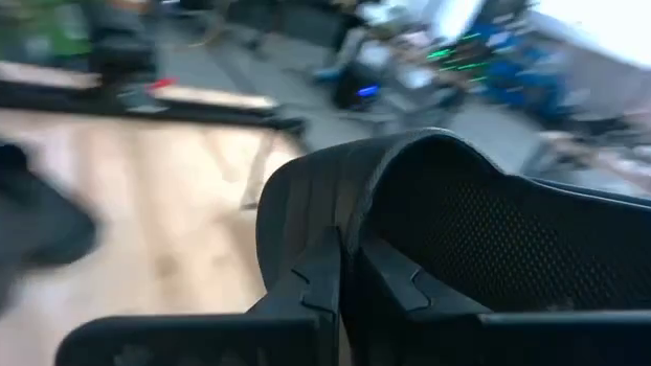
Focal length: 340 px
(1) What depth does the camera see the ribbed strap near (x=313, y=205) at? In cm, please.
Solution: 12.5 cm
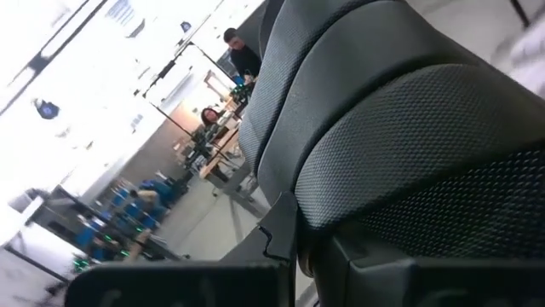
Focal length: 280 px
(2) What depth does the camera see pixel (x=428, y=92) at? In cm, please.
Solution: 7.8 cm
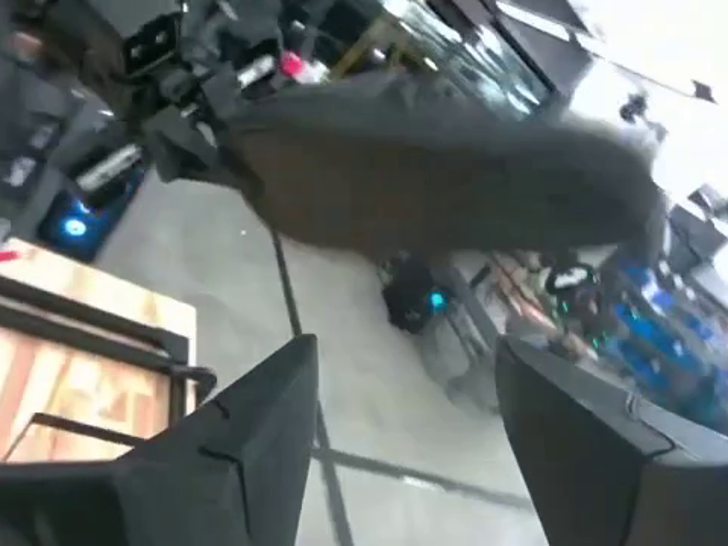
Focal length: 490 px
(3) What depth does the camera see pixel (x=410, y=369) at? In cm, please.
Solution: 339.8 cm
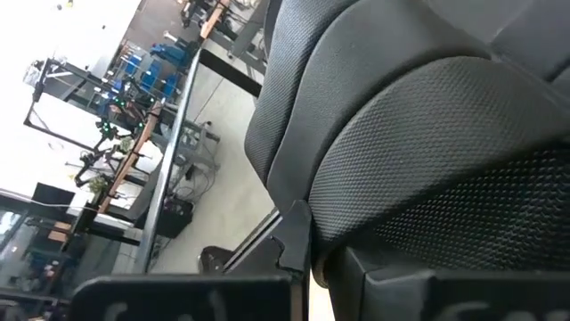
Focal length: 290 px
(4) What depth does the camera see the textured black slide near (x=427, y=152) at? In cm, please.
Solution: 7.3 cm
